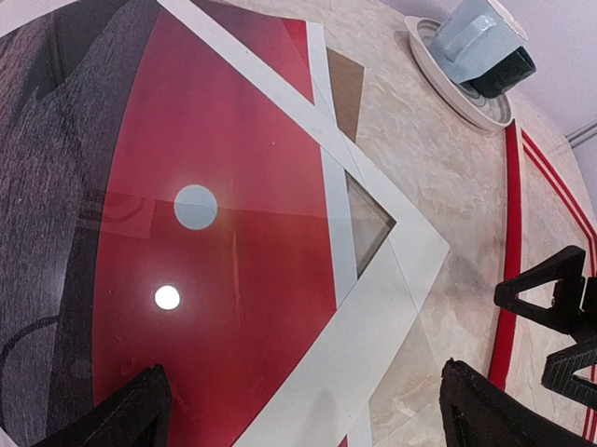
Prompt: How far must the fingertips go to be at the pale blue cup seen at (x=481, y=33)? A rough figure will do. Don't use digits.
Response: Thirty-four centimetres

